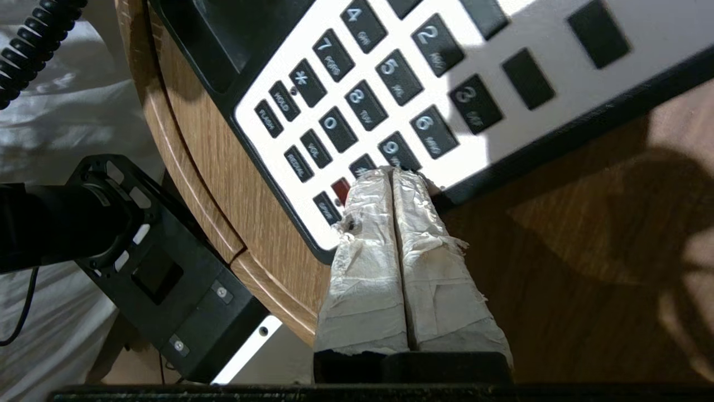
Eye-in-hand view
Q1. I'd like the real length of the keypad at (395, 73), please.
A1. It measures roughly 0.014 m.

